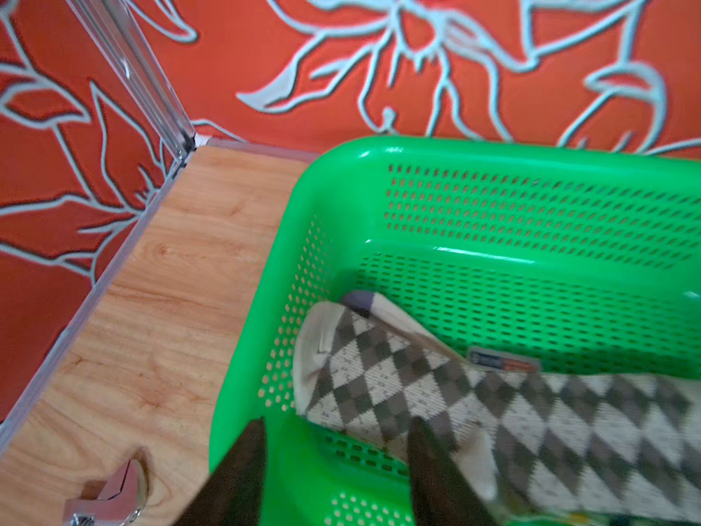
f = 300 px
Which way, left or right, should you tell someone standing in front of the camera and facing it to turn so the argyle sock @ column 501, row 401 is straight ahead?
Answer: left
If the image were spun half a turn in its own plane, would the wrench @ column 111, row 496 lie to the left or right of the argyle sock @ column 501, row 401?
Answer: right
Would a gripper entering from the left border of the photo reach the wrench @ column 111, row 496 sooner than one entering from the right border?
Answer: yes
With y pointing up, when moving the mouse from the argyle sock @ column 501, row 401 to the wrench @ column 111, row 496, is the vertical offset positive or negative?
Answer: negative
